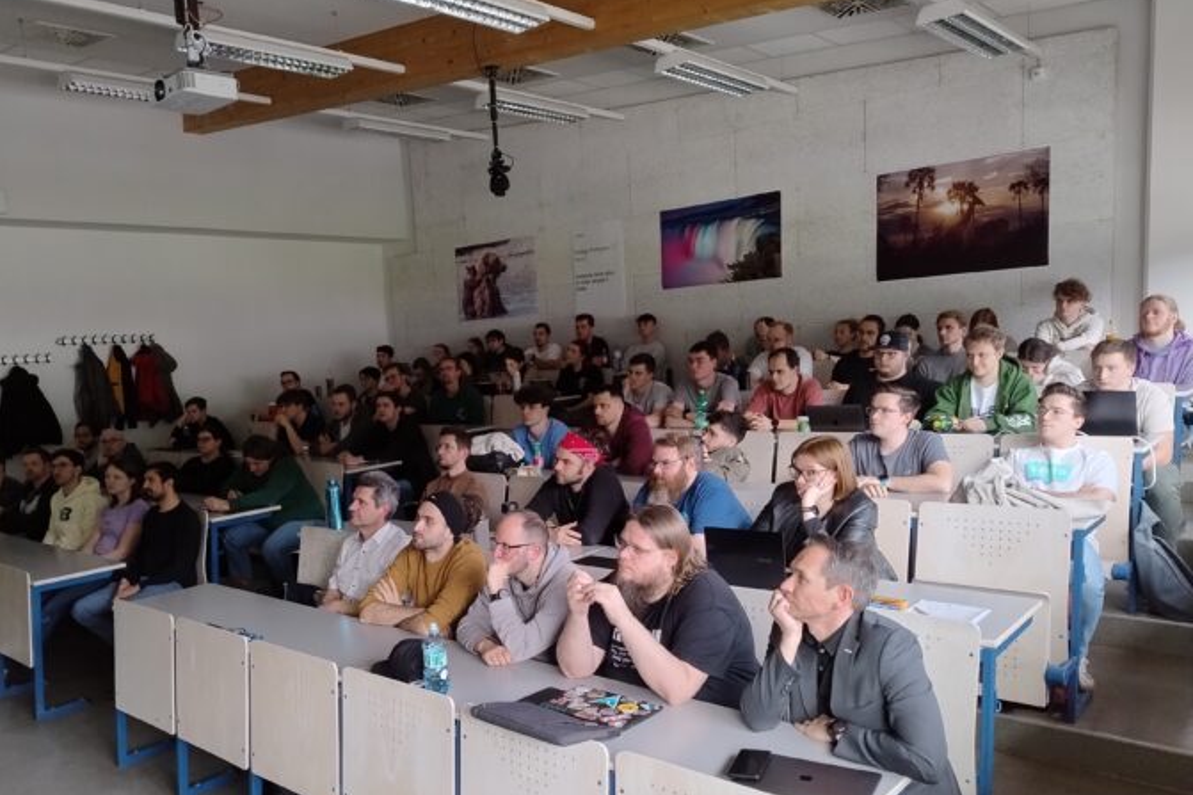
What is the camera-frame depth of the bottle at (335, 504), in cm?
512.9
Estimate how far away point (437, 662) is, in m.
3.022
